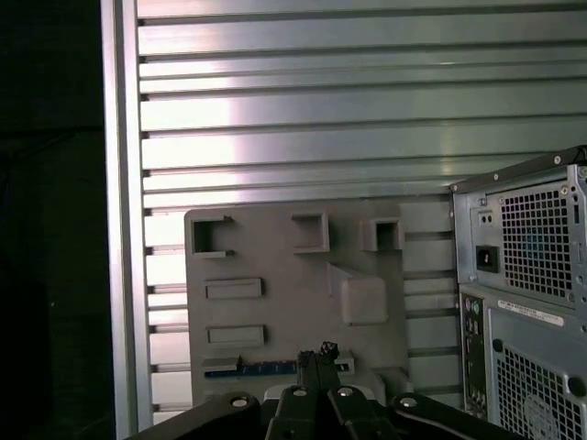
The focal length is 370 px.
Find the depth of the pale sticker located at column 537, row 316. Use centimetres.
It's roughly 24.9 centimetres from the lens.
Which of these two is further from the camera: the spot at column 16, row 240, the spot at column 145, row 346?
The spot at column 16, row 240 lies farther out.
how far is it the pale sticker located at column 537, row 316 to the spot at column 39, row 181
Use centimetres.
It's about 133.4 centimetres.
